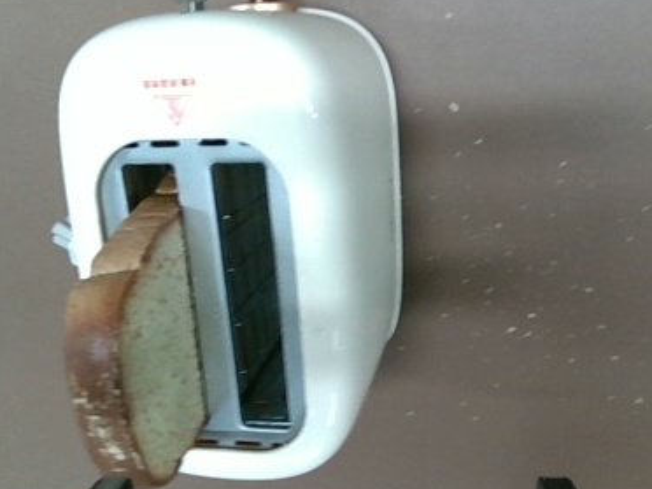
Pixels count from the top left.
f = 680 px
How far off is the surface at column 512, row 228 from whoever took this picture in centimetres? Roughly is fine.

43 cm

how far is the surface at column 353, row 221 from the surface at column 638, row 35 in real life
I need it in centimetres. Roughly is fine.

22 cm

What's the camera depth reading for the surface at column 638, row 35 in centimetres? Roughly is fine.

38 cm

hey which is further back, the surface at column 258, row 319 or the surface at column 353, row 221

the surface at column 258, row 319

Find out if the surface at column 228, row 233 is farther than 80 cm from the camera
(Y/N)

N

